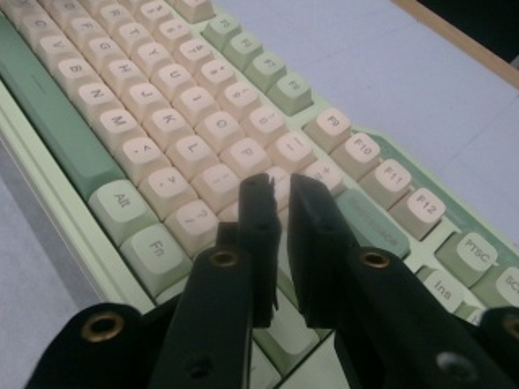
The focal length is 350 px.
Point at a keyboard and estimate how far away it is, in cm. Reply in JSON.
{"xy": [145, 106], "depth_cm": 15.8}
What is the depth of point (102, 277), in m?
0.122
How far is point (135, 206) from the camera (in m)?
0.130
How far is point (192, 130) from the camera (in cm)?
15.8
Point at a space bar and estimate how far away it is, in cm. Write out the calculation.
Position in the image: (88, 164)
Endpoints: (26, 113), (58, 89)
Size in the image = √((58 - 26)² + (113 - 89)²) = 40 px
Real size ≈ 1.7 cm
Depth = focal length × real size / size in the image = 350 × 1.7 / 40 = 14.9 cm
